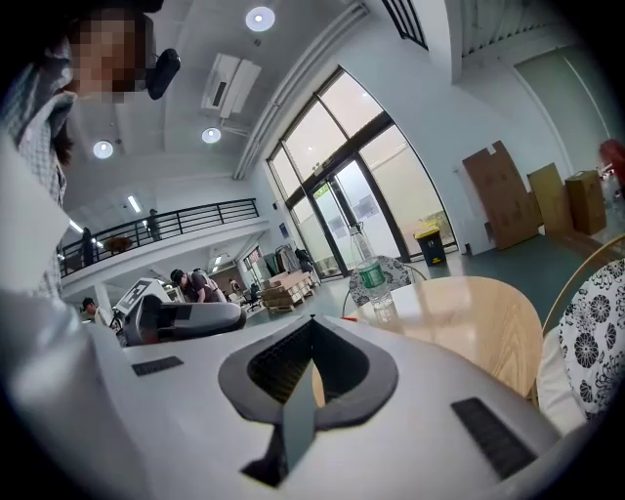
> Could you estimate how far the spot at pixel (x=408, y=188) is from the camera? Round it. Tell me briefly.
Close to 2.2 meters.
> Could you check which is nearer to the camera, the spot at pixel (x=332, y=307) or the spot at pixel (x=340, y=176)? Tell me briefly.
The spot at pixel (x=332, y=307) is closest.
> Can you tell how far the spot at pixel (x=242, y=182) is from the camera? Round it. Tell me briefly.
Its depth is about 4.9 meters.
